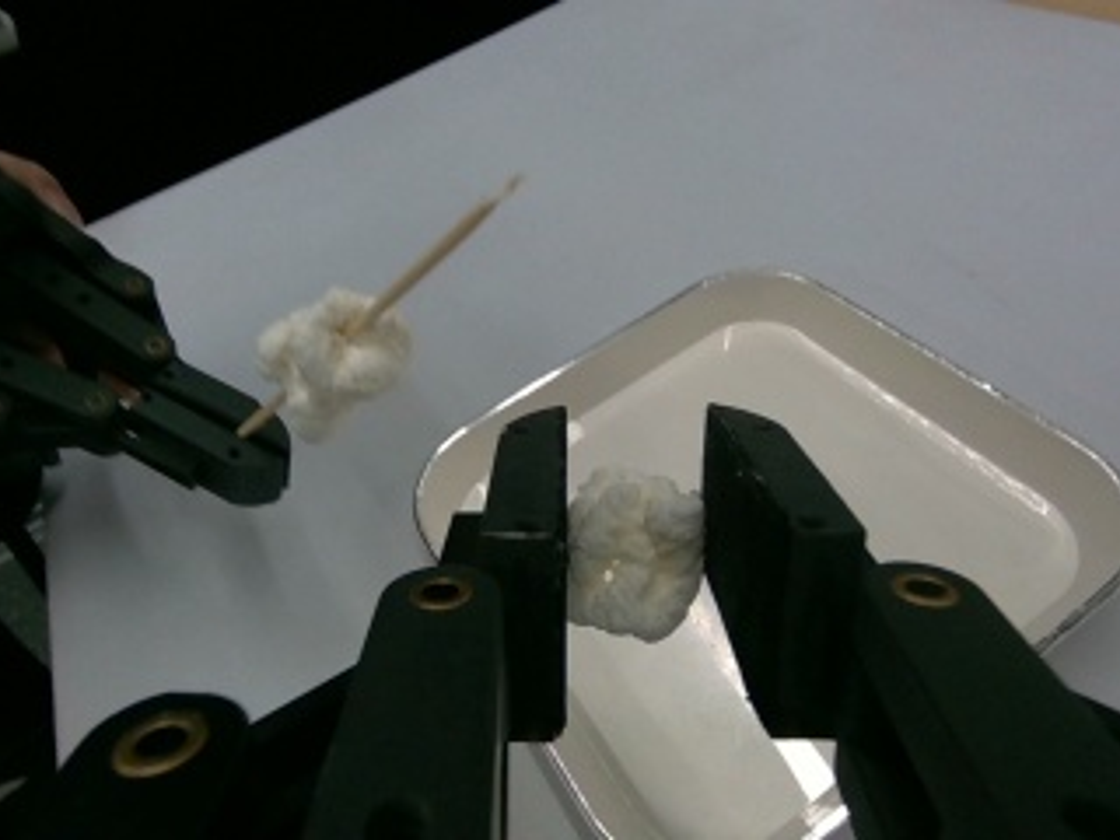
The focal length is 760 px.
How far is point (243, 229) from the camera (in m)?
0.411
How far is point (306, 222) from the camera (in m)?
0.401
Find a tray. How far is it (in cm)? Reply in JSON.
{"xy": [1058, 460], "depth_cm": 19.1}
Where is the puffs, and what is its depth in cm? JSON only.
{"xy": [635, 554], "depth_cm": 9.2}
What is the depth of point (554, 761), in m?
0.170
